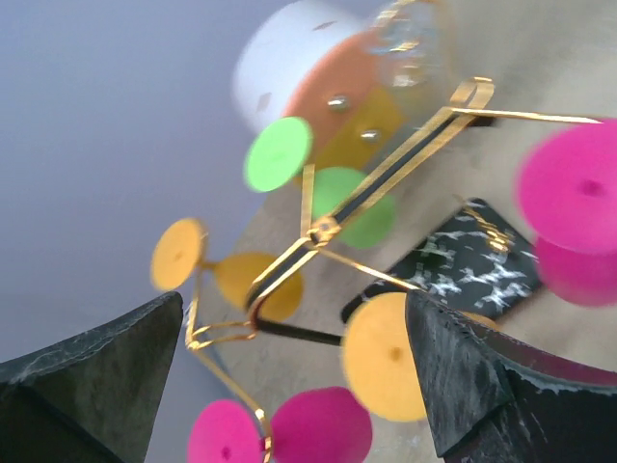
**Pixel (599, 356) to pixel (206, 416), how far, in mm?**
I'd say 400 mm.

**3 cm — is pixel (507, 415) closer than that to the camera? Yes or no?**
No

